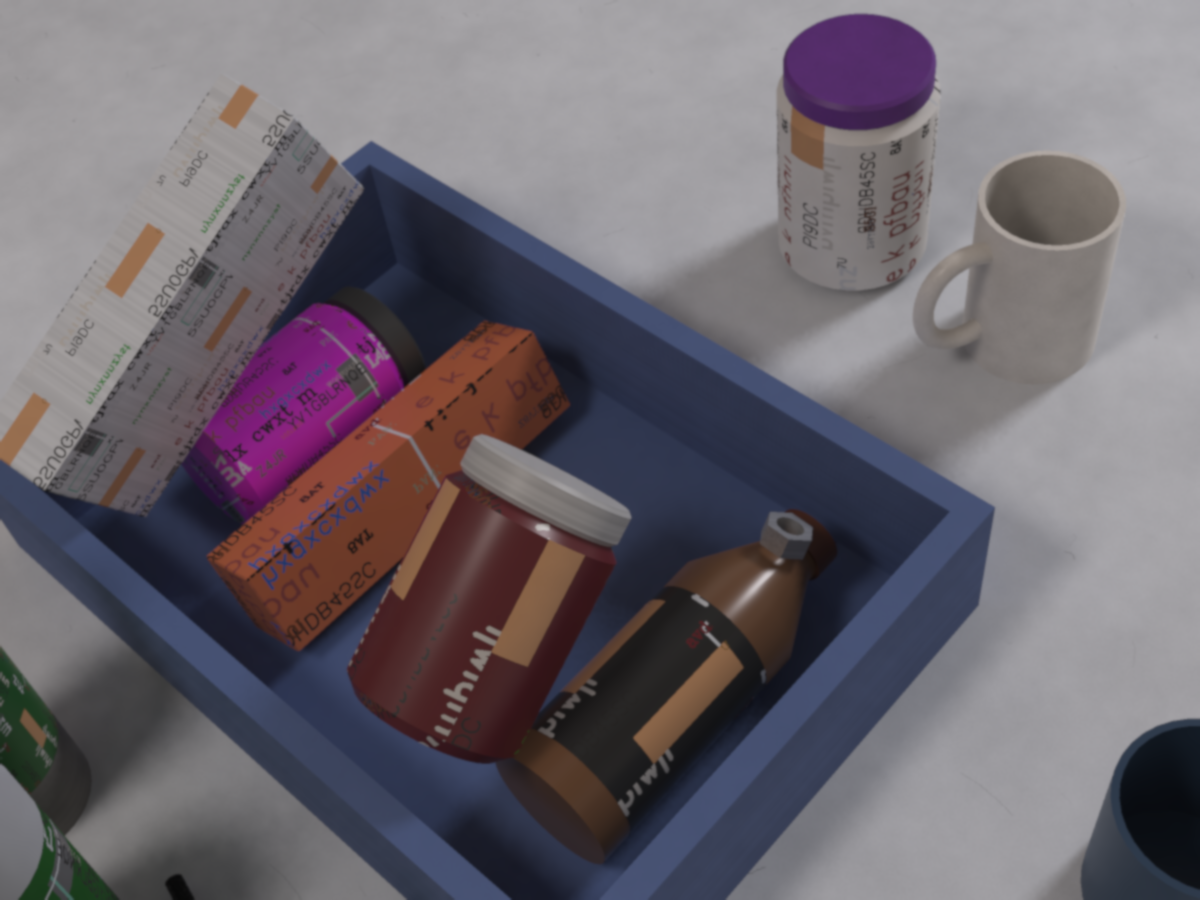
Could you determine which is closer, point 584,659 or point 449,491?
point 449,491

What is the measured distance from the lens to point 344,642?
71.8 centimetres

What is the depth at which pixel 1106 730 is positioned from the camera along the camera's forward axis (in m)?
0.658

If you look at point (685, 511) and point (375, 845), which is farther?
point (685, 511)

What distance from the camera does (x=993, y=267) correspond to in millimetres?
729

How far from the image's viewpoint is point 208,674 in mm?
629

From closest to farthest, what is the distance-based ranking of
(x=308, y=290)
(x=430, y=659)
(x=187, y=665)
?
(x=430, y=659) < (x=187, y=665) < (x=308, y=290)

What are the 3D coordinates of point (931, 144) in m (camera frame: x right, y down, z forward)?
(0.161, -0.148, 0.763)

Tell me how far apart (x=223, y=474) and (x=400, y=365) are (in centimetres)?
10.1

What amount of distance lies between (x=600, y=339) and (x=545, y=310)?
38mm

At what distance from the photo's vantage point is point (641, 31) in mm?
973

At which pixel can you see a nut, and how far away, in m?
(786, 535), 0.656 m

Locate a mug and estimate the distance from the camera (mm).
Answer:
[1027, 283], 721 mm

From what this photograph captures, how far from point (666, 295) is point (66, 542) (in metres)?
0.331

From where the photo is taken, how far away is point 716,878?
1.985 feet

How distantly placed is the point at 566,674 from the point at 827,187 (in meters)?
0.268

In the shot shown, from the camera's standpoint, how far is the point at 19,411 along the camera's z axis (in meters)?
0.635

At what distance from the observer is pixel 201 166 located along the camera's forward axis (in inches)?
25.16

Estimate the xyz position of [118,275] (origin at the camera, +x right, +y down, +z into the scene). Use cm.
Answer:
(-19.5, -7.1, 63.7)
